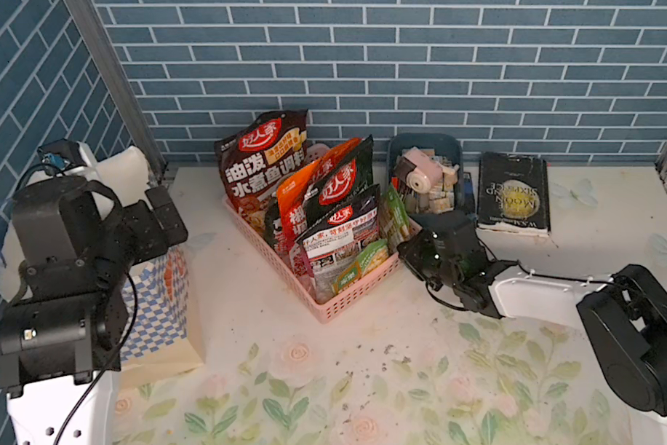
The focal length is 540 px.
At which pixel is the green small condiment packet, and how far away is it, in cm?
(366, 257), 93.2 cm
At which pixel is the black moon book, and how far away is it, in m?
(513, 188), 1.168 m
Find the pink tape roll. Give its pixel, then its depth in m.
(426, 175), 1.113 m
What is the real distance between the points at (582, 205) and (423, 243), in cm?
46.7
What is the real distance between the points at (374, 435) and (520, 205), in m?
0.562
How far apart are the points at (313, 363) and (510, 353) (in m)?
0.345
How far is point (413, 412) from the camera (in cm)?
87.9
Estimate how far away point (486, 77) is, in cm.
109.0
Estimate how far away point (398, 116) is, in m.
1.183
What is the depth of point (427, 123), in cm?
119.2
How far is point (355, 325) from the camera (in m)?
0.982
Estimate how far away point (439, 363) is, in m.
0.929
